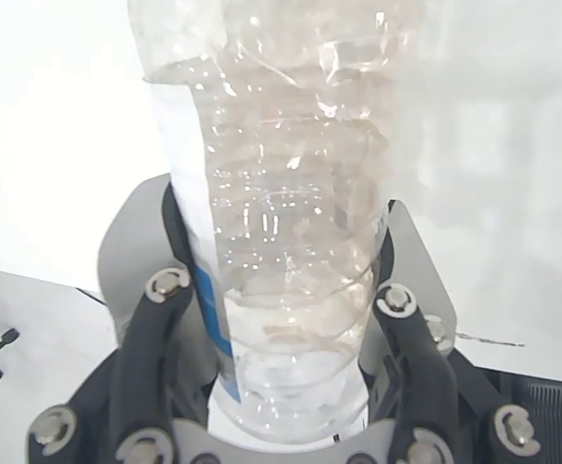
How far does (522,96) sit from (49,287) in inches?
60.46

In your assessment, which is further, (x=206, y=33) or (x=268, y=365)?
(x=268, y=365)

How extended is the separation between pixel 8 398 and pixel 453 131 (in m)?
2.53

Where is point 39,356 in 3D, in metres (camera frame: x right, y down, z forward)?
(-1.046, 0.539, 1.622)

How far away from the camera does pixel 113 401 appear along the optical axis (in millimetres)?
70

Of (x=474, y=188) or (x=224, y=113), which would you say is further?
(x=474, y=188)

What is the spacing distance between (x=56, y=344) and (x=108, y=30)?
170.9cm

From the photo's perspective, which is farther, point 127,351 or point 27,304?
point 27,304

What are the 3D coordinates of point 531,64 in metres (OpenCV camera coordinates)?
(0.076, -0.051, 0.106)

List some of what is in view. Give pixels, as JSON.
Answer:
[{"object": "clear plastic bottle", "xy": [270, 105]}]

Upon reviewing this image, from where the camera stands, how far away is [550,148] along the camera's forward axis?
0.383 feet

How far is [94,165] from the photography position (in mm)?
176

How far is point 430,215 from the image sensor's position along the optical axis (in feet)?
0.47

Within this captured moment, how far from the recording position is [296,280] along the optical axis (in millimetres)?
89

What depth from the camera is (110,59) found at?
0.472 feet

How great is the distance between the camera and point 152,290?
0.09 metres

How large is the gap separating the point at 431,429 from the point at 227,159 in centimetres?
6.3

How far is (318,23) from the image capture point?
6.7 cm
